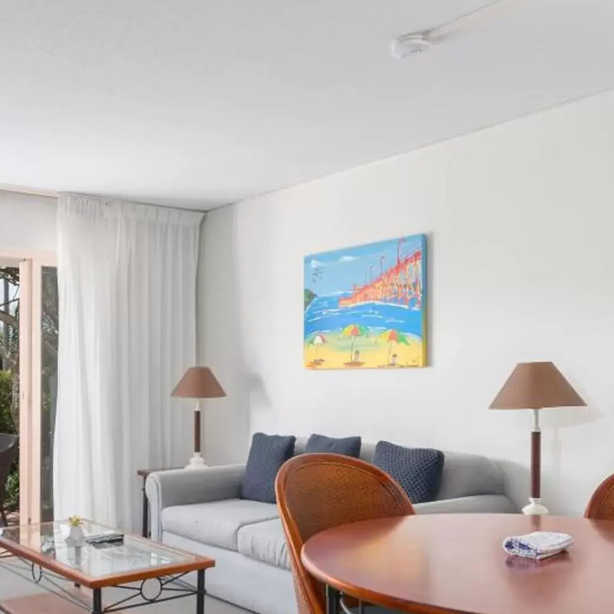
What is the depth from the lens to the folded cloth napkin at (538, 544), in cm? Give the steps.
Opposite edges: (502, 542), (573, 542)
Real size across the view ≈ 17.0 cm
Apparent size = 573 - 502 = 71 px
Focal length ≈ 830 px
Distance = focal length × real size / apparent size = 830 × 17.0 / 71 = 198.7 cm
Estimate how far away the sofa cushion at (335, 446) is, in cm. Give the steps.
Opposite edges: (305, 442), (361, 446)
Real size across the view ≈ 30.5 cm
Apparent size = √((361 - 305)² + (446 - 442)²) = 56 px
Distance = focal length × real size / apparent size = 830 × 30.5 / 56 = 452.1 cm
